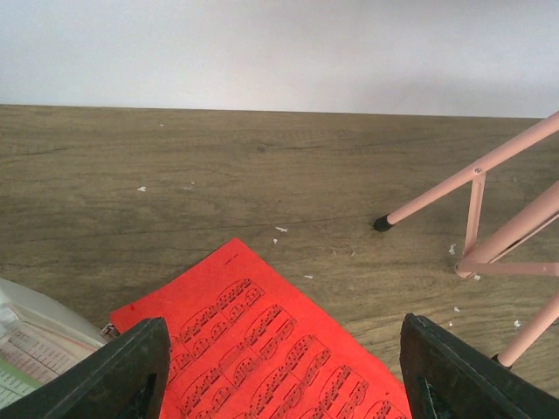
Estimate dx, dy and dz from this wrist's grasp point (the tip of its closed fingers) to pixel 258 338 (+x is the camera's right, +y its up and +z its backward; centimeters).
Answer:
(-2.5, -9.3, -25.2)

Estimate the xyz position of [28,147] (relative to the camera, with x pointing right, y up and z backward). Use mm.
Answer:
(-334, 85, -443)

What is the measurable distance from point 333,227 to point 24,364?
0.349 metres

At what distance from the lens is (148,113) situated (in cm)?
52.1

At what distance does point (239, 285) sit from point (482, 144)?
1.712 feet

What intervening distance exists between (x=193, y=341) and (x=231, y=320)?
42 mm

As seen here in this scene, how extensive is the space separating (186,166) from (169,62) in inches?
5.96

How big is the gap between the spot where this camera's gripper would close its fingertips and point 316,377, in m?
0.272

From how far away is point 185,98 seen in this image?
529 millimetres

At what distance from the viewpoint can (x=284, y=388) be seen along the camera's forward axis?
322mm

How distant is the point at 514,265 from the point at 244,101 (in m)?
0.433

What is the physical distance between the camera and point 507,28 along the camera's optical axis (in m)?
0.530

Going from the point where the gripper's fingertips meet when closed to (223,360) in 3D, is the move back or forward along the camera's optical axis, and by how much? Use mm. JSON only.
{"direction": "forward", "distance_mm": 232}

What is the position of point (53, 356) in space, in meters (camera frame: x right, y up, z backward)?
(-0.121, -0.076, -0.179)

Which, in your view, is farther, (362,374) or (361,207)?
(361,207)

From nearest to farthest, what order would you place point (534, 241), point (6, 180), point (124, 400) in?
point (124, 400), point (6, 180), point (534, 241)

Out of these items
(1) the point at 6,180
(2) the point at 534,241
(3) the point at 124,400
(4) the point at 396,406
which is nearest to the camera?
(3) the point at 124,400

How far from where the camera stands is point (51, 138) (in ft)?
1.509

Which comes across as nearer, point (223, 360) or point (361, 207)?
point (223, 360)

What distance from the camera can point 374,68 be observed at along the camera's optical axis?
547 millimetres

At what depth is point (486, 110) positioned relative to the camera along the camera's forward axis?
2.193ft

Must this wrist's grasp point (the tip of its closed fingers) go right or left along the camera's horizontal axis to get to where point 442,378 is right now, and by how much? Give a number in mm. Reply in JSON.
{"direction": "right", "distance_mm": 33}

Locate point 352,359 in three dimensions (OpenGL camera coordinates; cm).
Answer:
(7.1, -15.1, -34.9)

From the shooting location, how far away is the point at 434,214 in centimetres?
49.6

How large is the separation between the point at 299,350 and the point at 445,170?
0.390 m

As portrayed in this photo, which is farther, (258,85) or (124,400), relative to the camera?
(258,85)

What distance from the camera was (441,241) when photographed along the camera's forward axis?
1.531 ft
